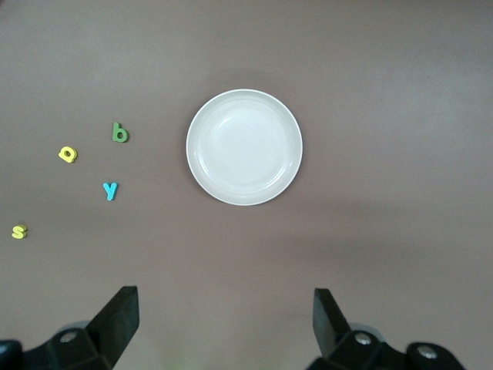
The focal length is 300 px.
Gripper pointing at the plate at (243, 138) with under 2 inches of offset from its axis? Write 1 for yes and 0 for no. 0
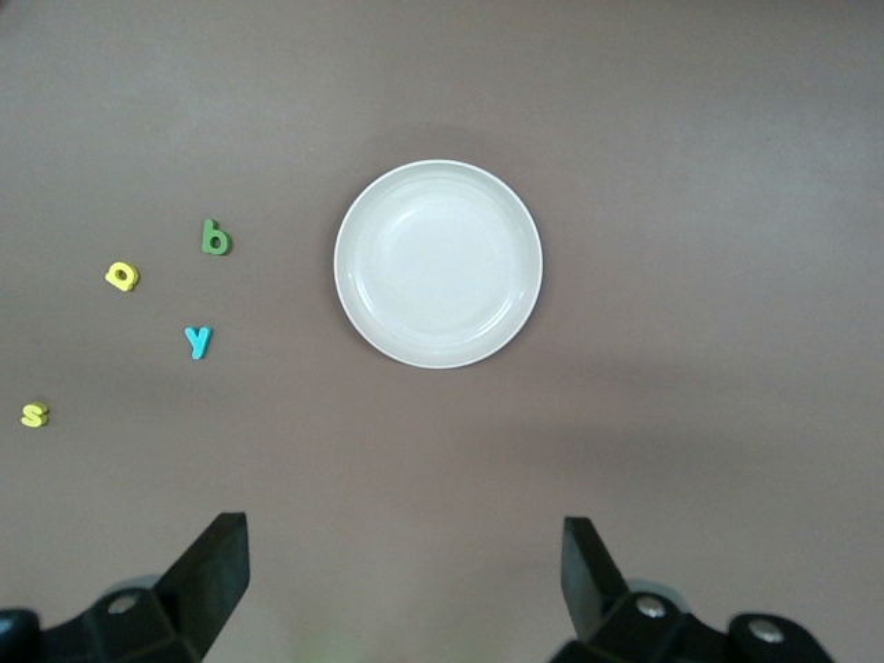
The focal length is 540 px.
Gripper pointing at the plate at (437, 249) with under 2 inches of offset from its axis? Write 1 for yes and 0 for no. 0
